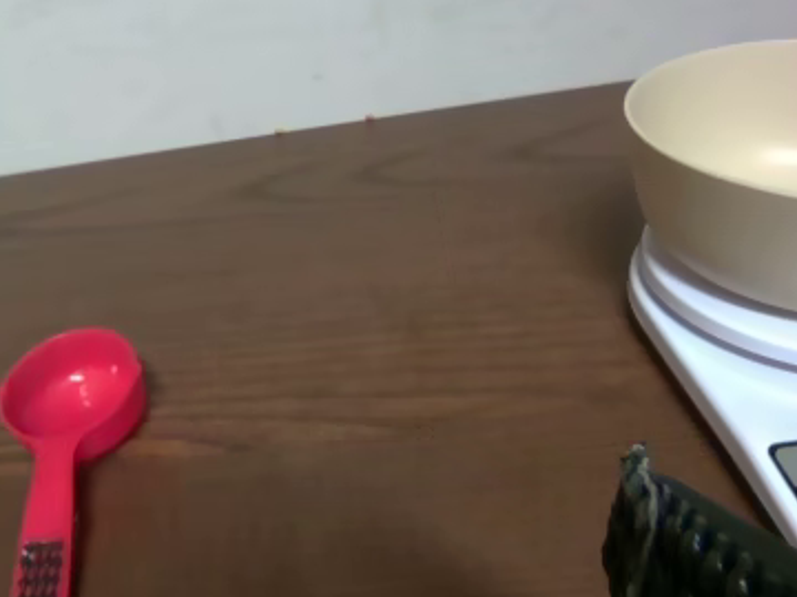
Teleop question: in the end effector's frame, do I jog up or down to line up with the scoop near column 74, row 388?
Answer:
down
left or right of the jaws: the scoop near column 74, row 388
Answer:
left
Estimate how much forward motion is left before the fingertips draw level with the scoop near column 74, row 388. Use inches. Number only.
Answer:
8.7
